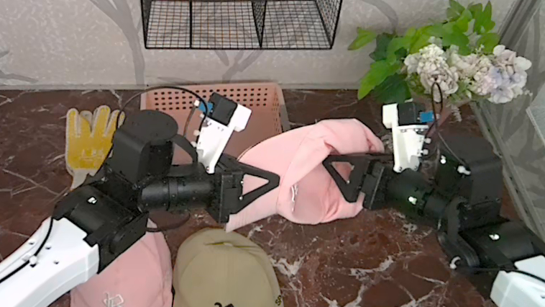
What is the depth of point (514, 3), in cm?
109.5
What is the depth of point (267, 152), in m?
0.686
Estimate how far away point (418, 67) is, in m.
0.863
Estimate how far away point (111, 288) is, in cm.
81.9
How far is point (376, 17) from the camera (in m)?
1.142
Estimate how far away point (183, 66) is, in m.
1.226
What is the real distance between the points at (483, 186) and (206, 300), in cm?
45.7
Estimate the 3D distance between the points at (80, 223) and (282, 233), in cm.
54.1
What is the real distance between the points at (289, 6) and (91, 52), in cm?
45.0
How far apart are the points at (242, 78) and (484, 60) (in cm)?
53.0
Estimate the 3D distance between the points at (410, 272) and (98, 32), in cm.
78.8
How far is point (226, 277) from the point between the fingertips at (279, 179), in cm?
23.1
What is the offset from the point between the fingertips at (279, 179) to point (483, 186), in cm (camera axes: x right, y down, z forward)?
21.0, -0.1, -10.6
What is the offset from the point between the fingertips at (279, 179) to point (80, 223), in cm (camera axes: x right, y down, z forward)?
-22.5, 3.4, -14.4
